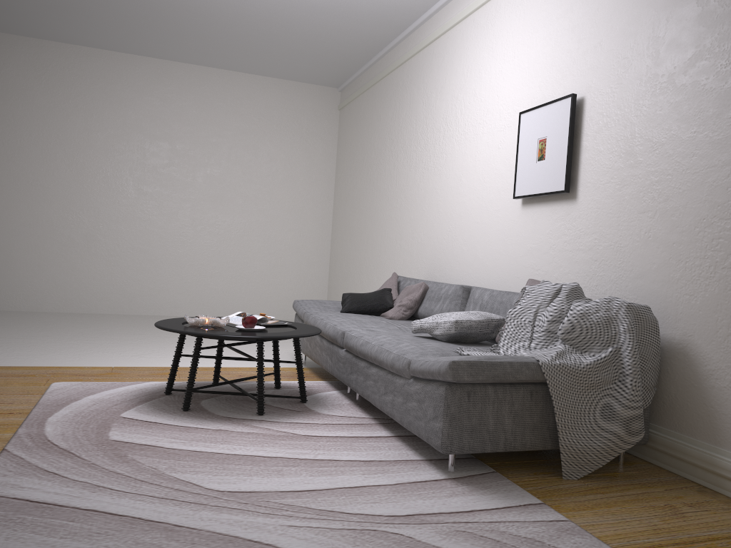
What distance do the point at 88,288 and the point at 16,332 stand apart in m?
1.99

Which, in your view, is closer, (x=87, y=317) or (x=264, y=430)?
(x=264, y=430)

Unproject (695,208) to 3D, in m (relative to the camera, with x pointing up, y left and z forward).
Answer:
(0.30, -1.38, 2.87)

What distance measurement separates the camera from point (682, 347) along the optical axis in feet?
9.48

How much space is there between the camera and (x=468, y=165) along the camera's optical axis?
4994 mm

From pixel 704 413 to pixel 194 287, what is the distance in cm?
668

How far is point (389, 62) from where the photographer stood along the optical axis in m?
6.90

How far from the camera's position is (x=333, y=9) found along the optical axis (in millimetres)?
5952

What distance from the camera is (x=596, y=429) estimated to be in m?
2.71

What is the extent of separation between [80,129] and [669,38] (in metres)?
6.86

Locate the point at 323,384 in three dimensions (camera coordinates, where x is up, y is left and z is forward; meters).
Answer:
(-0.74, 0.45, 4.27)

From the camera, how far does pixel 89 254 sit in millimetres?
7713

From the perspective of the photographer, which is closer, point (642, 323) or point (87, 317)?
point (642, 323)

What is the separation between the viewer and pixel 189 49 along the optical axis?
7444mm

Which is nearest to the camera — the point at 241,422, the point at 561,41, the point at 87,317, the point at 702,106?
the point at 702,106

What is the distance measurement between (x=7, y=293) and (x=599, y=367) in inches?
282

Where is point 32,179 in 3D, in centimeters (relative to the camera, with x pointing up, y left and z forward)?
(113, 423, 747)

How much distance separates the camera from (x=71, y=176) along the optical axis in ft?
25.0

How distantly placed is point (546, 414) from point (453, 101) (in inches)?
130

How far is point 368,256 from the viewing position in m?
7.19

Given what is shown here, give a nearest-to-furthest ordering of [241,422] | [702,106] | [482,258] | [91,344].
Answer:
[702,106], [241,422], [482,258], [91,344]

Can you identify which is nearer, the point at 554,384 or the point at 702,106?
the point at 554,384

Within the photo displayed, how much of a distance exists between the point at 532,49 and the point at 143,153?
214 inches
